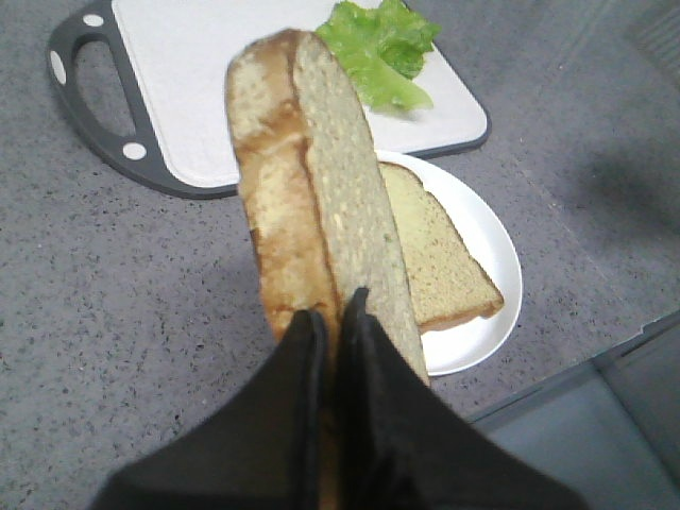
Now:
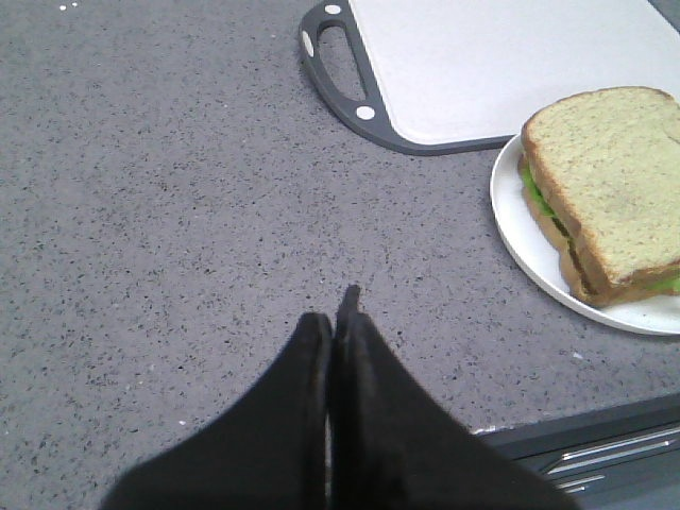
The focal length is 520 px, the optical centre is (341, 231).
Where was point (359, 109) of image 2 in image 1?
[127, 147]
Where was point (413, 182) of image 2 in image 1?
[193, 231]
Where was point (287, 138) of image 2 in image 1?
[36, 186]
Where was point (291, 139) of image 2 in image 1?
[42, 187]
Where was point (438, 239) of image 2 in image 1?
[220, 297]
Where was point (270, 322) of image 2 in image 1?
[15, 431]
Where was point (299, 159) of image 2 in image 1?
[52, 213]
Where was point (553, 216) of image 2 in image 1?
hidden
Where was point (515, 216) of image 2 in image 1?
hidden
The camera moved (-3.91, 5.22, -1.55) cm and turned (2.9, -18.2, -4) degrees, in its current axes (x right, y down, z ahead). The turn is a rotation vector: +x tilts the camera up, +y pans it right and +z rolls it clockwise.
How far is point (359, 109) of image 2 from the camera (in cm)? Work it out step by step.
Match in image 1: (127, 147)
Lens distortion: small
Corrected for the turn = (127, 147) rotated by (-2.9, 18.2, 4) degrees = (309, 171)
Shift in y = 171 - 109 = 62 px
Pixels from centre = 171 - 231 = -60 px
Depth = (focal length × move down - pixels from centre × move ahead) / shift = (520 × 5.22 - (-60) × (-1.55)) / 62 = (2714.4 - 93) / 62 = 2621.4 / 62 = 42.3 cm
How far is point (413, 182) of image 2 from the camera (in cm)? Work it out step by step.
Match in image 1: (193, 231)
Lens distortion: small
Corrected for the turn = (193, 231) rotated by (-2.9, 18.2, 4) degrees = (361, 253)
Shift in y = 253 - 182 = 71 px
Pixels from centre = 253 - 231 = 22 px
Depth = (focal length × move down - pixels from centre × move ahead) / shift = (520 × 5.22 - 22 × (-1.55)) / 71 = (2714.4 - (-34.1)) / 71 = 2748.5 / 71 = 38.7 cm
